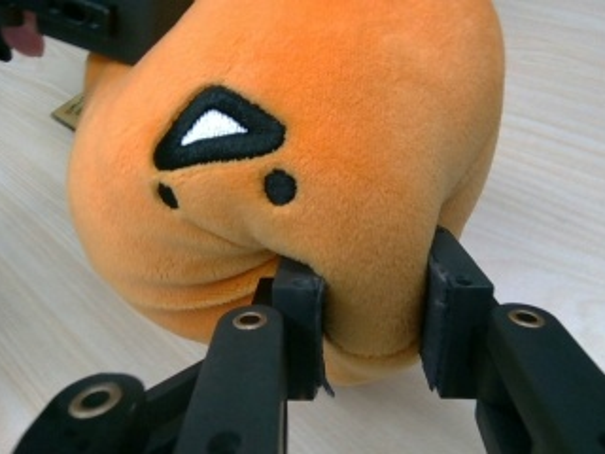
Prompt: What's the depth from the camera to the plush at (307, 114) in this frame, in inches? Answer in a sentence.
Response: The z-distance from the camera to the plush at (307, 114) is 2.9in.

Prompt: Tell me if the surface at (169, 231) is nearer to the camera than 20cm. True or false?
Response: True.

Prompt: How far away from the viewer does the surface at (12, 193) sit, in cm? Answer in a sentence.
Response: The range from the camera to the surface at (12, 193) is 30.3cm.

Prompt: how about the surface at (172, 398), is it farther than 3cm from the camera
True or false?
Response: True.

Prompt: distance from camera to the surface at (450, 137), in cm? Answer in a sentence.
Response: The surface at (450, 137) appears at a camera distance of 7.8cm.

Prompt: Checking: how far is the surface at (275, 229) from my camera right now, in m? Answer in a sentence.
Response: Relative to the camera, the surface at (275, 229) sits at a depth of 0.079m.

